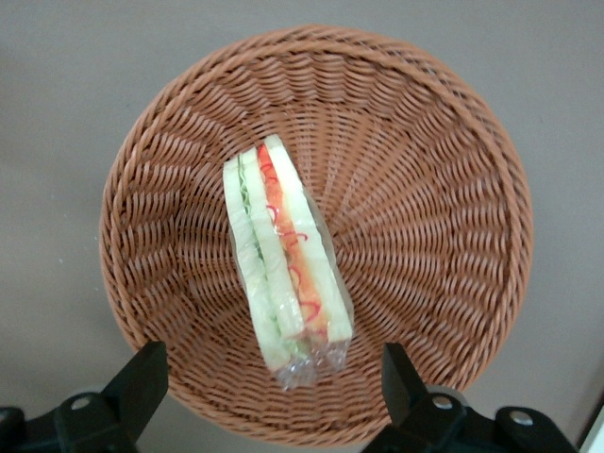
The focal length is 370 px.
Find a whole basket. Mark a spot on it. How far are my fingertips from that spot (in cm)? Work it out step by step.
Where the fingertips would meet: at (277, 348), depth: about 16.3 cm
Whole basket: at (408, 164), depth: about 27.5 cm
Ahead = object depth - fingertip depth = 27.5 - 16.3 = 11.2 cm
Right of the fingertips: about 9.0 cm
Down from the fingertips: about -10.3 cm
Straight-line distance = sqrt(ahead^2 + right^2 + down^2) = sqrt(11.2^2 + 9.0^2 + (-10.3)^2) = 17.7 cm
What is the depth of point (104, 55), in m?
0.27
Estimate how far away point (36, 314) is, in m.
0.31
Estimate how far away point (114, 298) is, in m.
0.25
